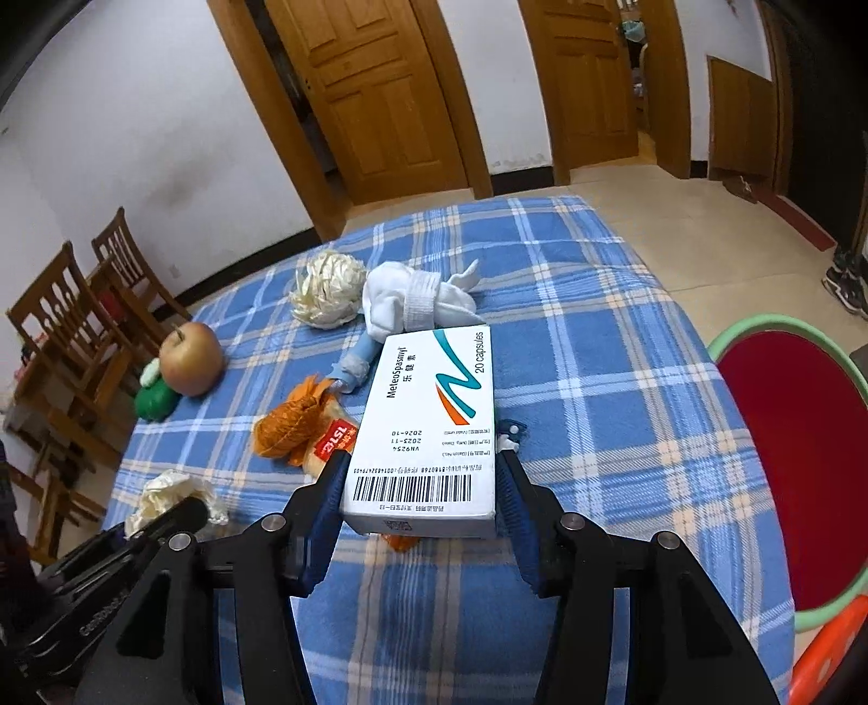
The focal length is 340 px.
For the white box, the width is 1.9 inches.
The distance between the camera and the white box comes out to 4.0 inches.
